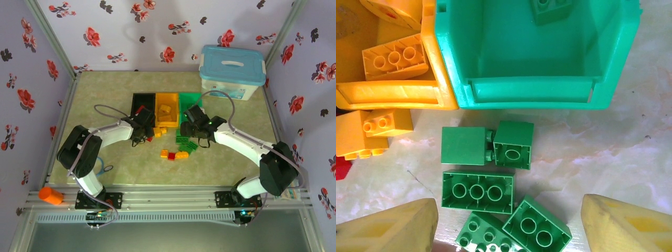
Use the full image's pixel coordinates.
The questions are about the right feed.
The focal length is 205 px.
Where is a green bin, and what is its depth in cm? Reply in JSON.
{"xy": [530, 89], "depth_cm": 15.7}
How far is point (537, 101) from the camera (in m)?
0.16
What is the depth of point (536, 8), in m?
0.18
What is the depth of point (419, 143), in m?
0.21
